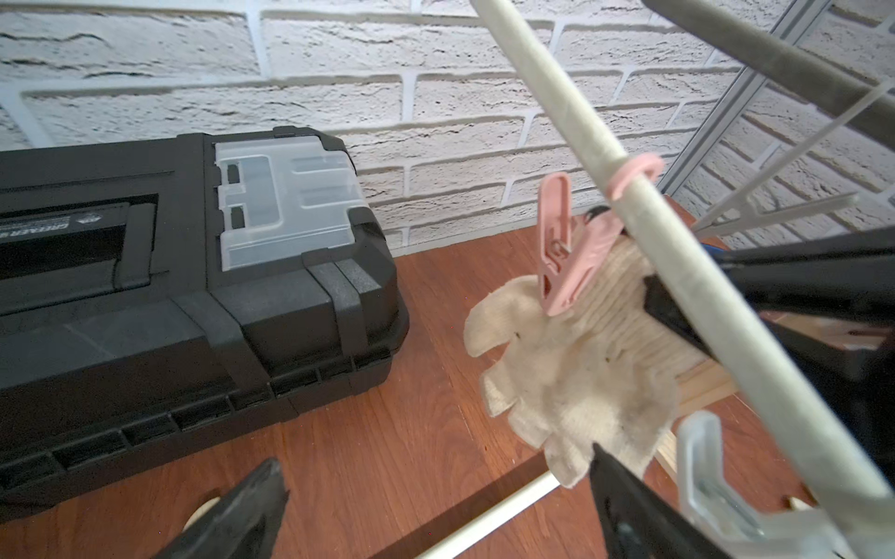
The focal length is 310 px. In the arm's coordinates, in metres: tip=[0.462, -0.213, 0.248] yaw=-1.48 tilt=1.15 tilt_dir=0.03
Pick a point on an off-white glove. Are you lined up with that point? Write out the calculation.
Off-white glove: at (607, 408)
Going straight down, the gripper lands at: (405, 528)
Error right in the picture ≈ 0.083 m
Error up in the picture ≈ 0.031 m
Picture right, in the arm's axes = (cos(yaw), sin(yaw)) = (cos(-1.48), sin(-1.48)) = (0.091, -0.996)
Picture up, in the arm's axes = (-sin(yaw), cos(yaw)) = (0.996, 0.091)
Move = error right · picture right + error up · picture up = 0.083 · (0.091, -0.996) + 0.031 · (0.996, 0.091) = (0.038, -0.080) m
Target = tip + move = (0.462, -0.213) + (0.038, -0.080) = (0.500, -0.293) m
Length of the move = √(0.038² + (-0.080)²) = 0.089 m
Lined up (within 0.02 m)? 0.089 ≥ 0.02, so no
